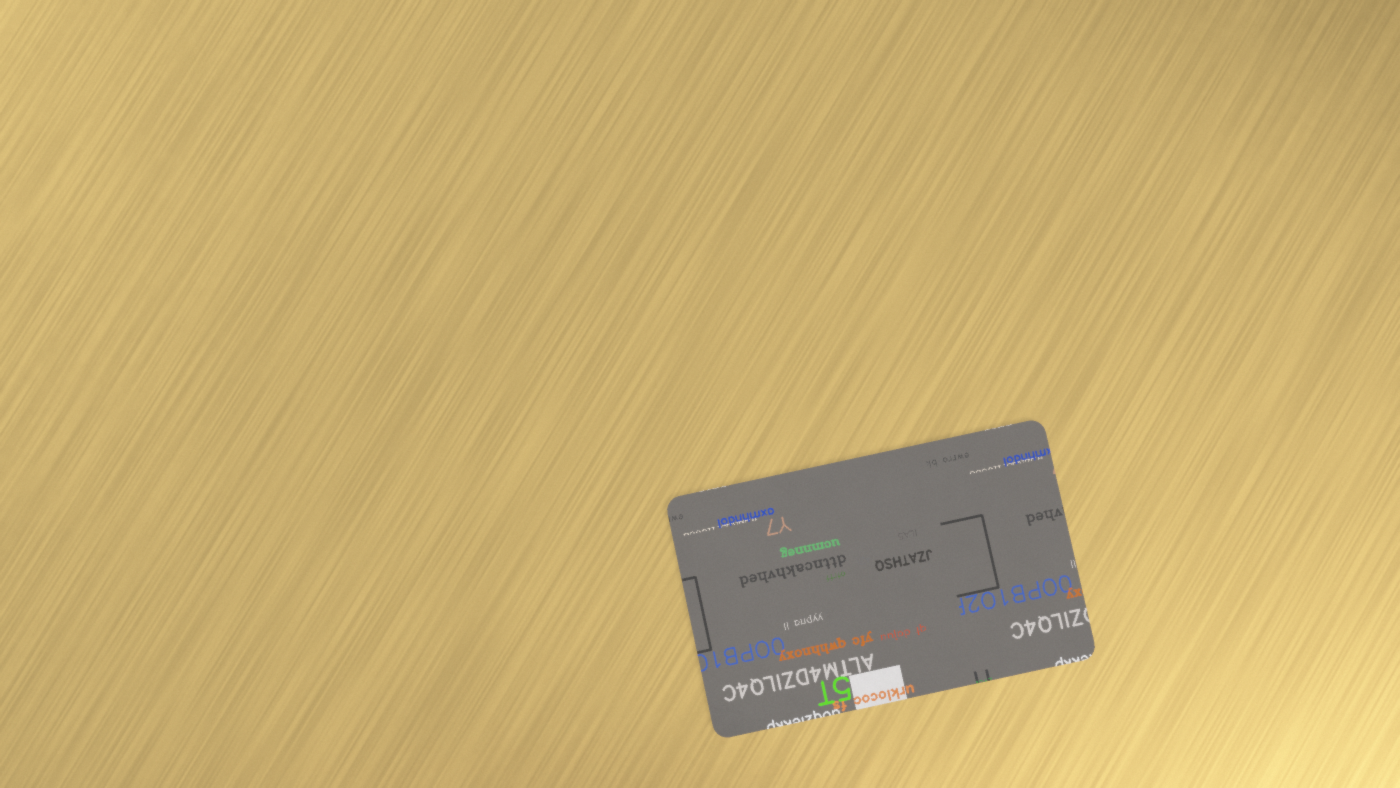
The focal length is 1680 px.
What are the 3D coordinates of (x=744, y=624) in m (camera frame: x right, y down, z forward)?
(0.010, 0.051, 0.371)

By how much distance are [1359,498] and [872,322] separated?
11.5 cm

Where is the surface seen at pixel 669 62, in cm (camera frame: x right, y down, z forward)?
(-0.7, -7.5, 38.1)

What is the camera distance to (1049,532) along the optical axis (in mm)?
372

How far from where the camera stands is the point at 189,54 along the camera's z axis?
15.02 inches

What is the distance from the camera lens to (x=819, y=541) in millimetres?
372

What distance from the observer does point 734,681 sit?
370mm

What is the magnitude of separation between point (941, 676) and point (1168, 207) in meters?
0.117

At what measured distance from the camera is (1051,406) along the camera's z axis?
14.78 inches

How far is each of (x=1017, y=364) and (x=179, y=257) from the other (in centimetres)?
18.9

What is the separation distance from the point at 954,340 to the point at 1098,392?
34 mm

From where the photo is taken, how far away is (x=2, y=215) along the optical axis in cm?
37.9

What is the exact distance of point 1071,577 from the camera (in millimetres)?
372

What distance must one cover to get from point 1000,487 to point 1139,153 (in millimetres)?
82

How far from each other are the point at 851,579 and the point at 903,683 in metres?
0.025

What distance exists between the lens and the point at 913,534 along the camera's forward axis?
372 millimetres

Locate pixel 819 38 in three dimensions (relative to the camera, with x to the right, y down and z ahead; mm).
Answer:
(27, -81, 382)

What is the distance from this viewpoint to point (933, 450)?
14.72 inches
